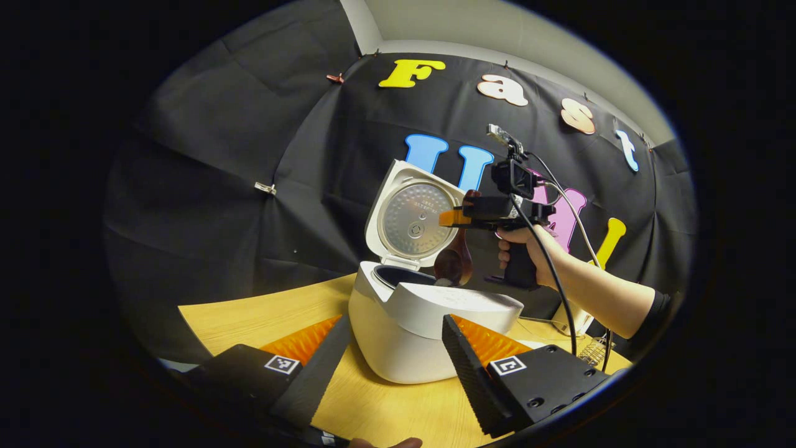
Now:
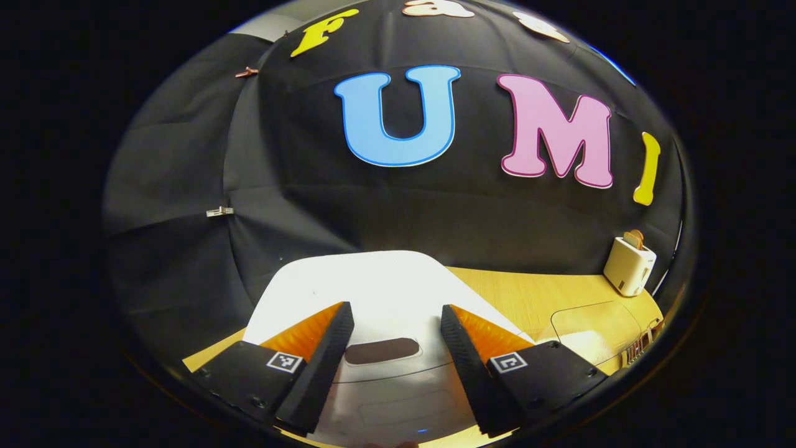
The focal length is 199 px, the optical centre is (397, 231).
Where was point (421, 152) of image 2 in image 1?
hidden
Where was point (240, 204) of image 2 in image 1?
[283, 191]
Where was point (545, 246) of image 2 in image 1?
[507, 291]
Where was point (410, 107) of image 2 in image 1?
[451, 174]
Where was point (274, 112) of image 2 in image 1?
[346, 131]
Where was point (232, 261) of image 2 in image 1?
[252, 235]
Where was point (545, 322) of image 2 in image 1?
hidden
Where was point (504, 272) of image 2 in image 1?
hidden
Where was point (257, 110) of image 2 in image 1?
[331, 121]
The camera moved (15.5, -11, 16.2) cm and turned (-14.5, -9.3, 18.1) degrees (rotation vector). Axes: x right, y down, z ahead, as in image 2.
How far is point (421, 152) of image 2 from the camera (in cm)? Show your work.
In image 1: hidden, so can't triangulate
Depth ≈ 42.5 cm
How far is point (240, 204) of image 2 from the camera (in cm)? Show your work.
In image 1: (283, 191)
Lens distortion: too large to triangulate
Depth ≈ 53.7 cm
